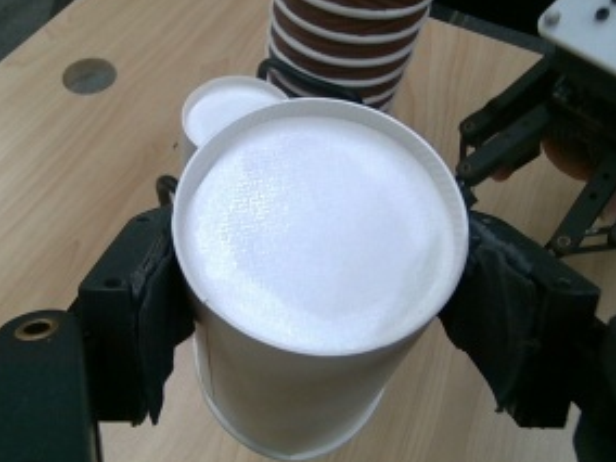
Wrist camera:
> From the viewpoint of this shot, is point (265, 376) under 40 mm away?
nope
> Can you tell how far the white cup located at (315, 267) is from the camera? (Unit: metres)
about 0.079 m
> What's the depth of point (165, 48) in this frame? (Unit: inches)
about 17.7 in
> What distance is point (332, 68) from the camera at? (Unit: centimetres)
about 26.2 cm
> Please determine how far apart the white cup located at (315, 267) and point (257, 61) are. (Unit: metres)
about 0.415 m
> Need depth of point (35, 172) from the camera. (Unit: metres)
about 0.359 m
